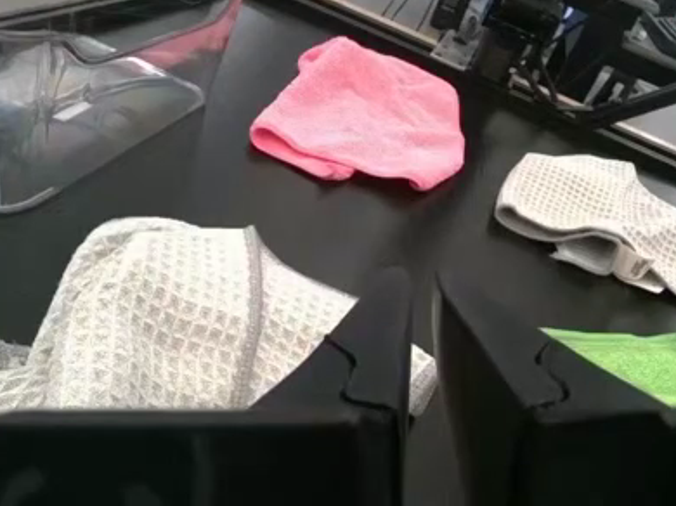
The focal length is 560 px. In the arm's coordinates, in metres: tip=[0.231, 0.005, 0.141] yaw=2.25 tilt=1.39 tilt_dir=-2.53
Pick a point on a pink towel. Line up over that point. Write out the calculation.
Pink towel: at (361, 116)
Where the gripper would land: below the image
Offset right in the image ≈ 0.027 m
Offset up in the image ≈ 0.403 m
Image right, in the arm's axes = (cos(yaw), sin(yaw)) = (cos(2.25), sin(2.25)) = (-0.628, 0.778)
Image up, in the arm's axes = (-sin(yaw), cos(yaw)) = (-0.778, -0.628)
Move = offset right × image right + offset up × image up = 0.027 × (-0.628, 0.778) + 0.403 × (-0.778, -0.628) = (-0.330, -0.232) m
Target = tip + move = (0.231, 0.005) + (-0.330, -0.232) = (-0.099, -0.227) m
Length of the move = √((-0.330)² + (-0.232)²) = 0.403 m
Lined up to begin with (within 0.02 m)? 0.403 ≥ 0.02, so no
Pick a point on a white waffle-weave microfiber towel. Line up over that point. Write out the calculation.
White waffle-weave microfiber towel: at (578, 203)
Where the gripper would land: below the image
Offset right in the image ≈ 0.204 m
Offset up in the image ≈ 0.302 m
Image right, in the arm's axes = (cos(yaw), sin(yaw)) = (cos(2.25), sin(2.25)) = (-0.628, 0.778)
Image up, in the arm's axes = (-sin(yaw), cos(yaw)) = (-0.778, -0.628)
Move = offset right × image right + offset up × image up = 0.204 × (-0.628, 0.778) + 0.302 × (-0.778, -0.628) = (-0.363, -0.031) m
Target = tip + move = (0.231, 0.005) + (-0.363, -0.031) = (-0.132, -0.026) m
Length of the move = √((-0.363)² + (-0.031)²) = 0.364 m
Lined up to begin with (within 0.02 m)? 0.364 ≥ 0.02, so no
